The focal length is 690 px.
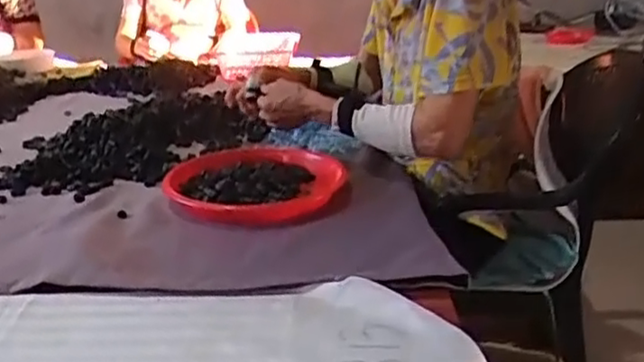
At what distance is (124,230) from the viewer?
2.619ft

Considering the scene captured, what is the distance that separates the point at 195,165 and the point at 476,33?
1.322 feet

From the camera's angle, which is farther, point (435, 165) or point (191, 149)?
point (191, 149)

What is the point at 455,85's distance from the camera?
0.731 m

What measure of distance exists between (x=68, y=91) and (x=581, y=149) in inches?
36.84

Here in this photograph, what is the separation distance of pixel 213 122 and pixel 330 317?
48.2 cm

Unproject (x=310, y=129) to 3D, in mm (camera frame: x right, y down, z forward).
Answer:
(-15, -71, 940)

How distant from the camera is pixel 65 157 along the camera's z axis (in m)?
0.959

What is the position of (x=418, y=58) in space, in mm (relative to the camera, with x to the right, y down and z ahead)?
(108, -139, 774)

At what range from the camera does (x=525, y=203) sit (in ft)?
2.840

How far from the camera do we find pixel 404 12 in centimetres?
71.8

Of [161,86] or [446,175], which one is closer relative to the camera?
[446,175]

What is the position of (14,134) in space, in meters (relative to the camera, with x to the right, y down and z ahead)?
(-0.508, -0.077, 1.134)

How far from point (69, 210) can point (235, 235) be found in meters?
0.226

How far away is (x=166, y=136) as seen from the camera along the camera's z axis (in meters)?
1.037

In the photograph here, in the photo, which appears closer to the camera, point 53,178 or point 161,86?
point 53,178

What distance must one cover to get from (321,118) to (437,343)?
368 mm

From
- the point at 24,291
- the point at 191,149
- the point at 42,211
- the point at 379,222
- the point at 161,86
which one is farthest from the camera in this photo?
the point at 161,86

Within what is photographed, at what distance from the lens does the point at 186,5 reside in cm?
137.3

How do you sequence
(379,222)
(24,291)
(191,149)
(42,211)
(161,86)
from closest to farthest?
1. (24,291)
2. (379,222)
3. (42,211)
4. (191,149)
5. (161,86)

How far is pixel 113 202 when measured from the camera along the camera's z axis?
875 mm

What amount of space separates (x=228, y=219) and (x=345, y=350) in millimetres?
273

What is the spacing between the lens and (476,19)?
26.37 inches
